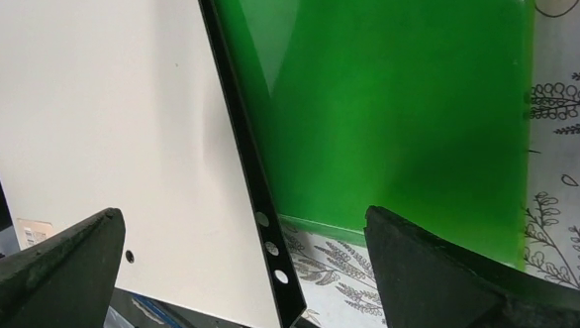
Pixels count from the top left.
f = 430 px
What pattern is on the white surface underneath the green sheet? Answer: It has dark line drawings of leaves and plant sprigs.
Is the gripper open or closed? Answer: The gripper is open, with a wide gap between its two dark fingers.
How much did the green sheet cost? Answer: Can't tell from the photo.
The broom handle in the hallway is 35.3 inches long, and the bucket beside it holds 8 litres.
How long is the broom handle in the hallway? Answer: 35.3 inches
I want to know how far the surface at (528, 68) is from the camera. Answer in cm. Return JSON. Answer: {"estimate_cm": 11.6}
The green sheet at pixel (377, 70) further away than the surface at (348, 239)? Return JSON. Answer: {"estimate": false}
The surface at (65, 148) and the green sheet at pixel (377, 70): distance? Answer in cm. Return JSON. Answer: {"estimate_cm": 21.0}
